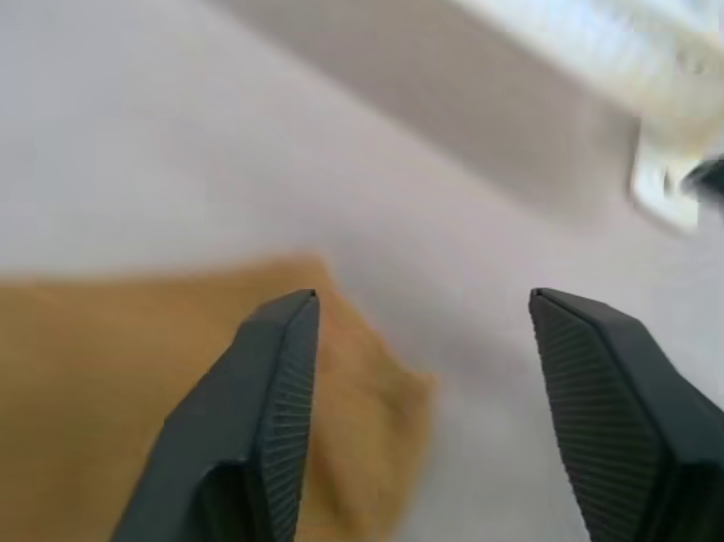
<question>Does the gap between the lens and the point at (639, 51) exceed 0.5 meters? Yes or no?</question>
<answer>no</answer>
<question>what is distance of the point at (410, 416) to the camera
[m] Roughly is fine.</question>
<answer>0.16</answer>
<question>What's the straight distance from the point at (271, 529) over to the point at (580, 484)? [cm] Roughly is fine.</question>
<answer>5</answer>
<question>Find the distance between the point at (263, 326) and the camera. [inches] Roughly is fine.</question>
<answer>3</answer>
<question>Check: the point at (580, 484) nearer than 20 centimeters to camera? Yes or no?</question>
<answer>yes</answer>
